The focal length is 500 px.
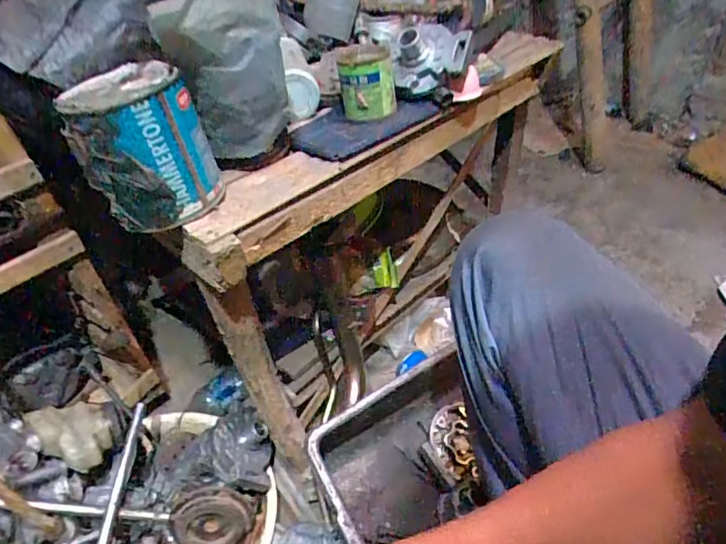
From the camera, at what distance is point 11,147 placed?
56.9cm

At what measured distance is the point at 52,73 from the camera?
50.9 cm

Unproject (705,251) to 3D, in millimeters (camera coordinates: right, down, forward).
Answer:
(747, -44, 1097)

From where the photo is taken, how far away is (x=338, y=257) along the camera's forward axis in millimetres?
818

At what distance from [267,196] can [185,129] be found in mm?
102

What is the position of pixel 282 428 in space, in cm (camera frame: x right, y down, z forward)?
(-11.8, 23.0, 73.9)

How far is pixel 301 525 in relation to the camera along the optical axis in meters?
0.709

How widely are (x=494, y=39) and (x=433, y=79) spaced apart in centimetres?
22.1

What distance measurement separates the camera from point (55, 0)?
513 mm

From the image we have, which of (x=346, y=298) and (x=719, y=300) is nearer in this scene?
(x=346, y=298)

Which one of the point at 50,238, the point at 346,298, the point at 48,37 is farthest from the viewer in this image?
the point at 346,298

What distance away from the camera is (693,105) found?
1.394 m

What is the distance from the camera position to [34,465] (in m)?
0.696

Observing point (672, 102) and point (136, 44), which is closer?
point (136, 44)

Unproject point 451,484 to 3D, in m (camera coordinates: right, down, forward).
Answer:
(0.124, 0.299, 0.709)

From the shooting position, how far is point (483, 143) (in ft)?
2.847

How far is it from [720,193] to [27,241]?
4.675 ft

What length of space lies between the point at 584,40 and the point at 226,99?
1053 mm

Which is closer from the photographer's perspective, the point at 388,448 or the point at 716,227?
the point at 388,448

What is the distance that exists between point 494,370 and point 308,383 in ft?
1.408

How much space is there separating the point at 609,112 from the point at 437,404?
107.0 centimetres

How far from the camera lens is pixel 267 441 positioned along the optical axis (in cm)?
75.5

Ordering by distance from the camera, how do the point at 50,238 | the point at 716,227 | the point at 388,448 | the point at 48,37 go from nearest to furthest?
the point at 48,37 < the point at 50,238 < the point at 388,448 < the point at 716,227
